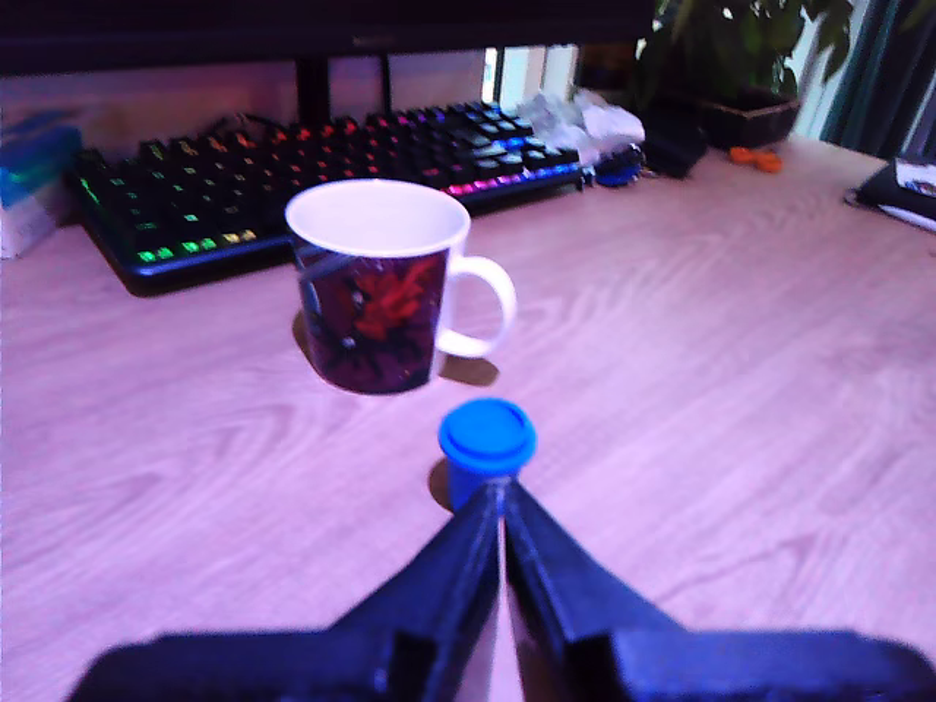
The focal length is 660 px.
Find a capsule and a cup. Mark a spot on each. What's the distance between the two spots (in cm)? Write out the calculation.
Capsule: pixel (489, 440), depth ≈ 24.1 cm
Cup: pixel (383, 291), depth ≈ 28.1 cm
Difference in the image plane ≈ 7.3 cm
Depth difference = 28.1 - 24.1 = 4.0 cm
Total distance = √(difference in the image plane² + depth difference²) = √(7.3² + 4.0²) = 8.3 cm
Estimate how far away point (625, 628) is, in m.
0.07
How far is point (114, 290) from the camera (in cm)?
37.8
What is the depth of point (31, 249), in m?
0.41
